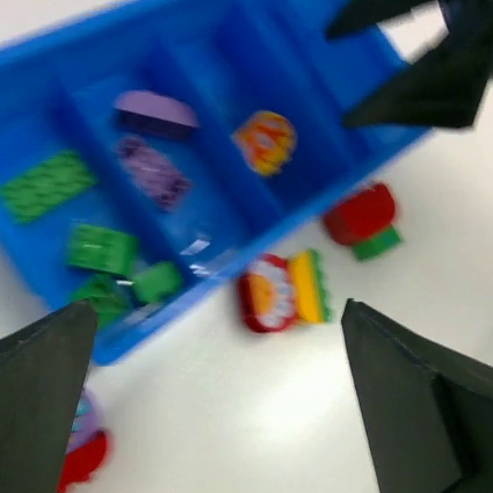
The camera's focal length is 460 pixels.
If the picture were rotated 90 degrees to the left, would the green brick at pixel 159,281 sit above or below the green lego at pixel 49,185?
above
If I nudge the green lego at pixel 49,185 horizontally to increase its separation from the gripper, does it move left or right?
left
Suppose the wrist-camera picture is spun 180 degrees. Of the green lego at pixel 49,185 or the green brick at pixel 159,281, which ends up closer to the image's top?
the green brick
